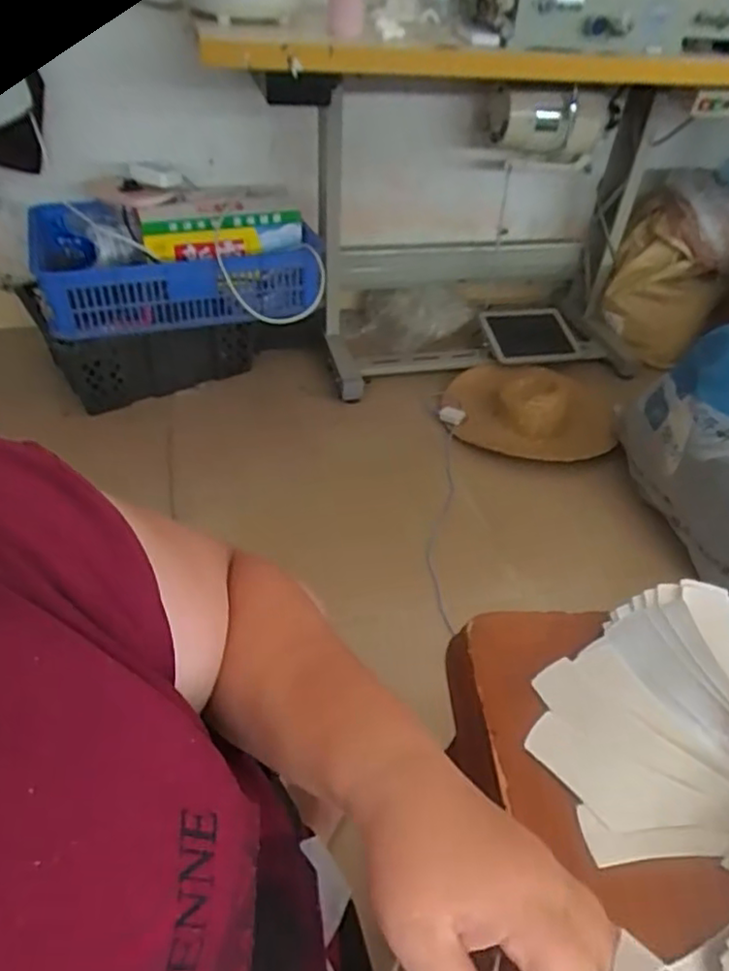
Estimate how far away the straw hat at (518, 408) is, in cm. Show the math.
Edges: (440, 404), (615, 416)
True span ≈ 41.9 cm
Span in pixels = √((615 - 440)² + (416 - 404)²) = 175 px
Focal length ≈ 660 px
Distance = focal length · true span / span in pixels = 660 · 41.9 / 175 = 158.0 cm
